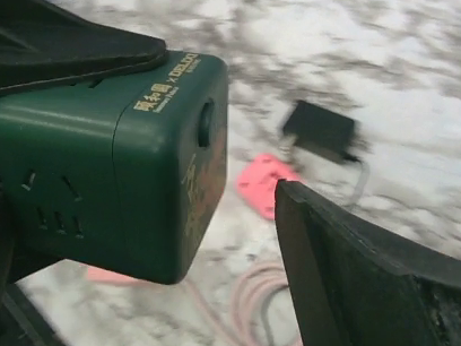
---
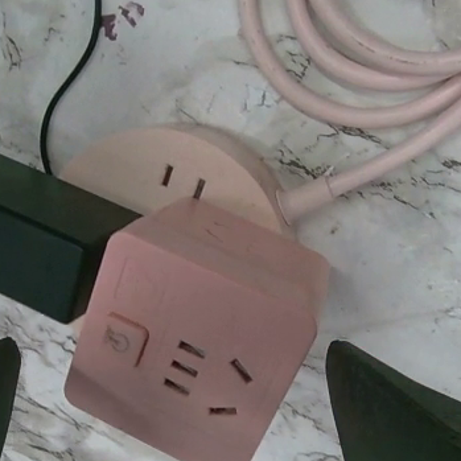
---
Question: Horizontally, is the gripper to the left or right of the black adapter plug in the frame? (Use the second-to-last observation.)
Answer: Left.

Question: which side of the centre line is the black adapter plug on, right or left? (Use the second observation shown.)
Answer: Left.

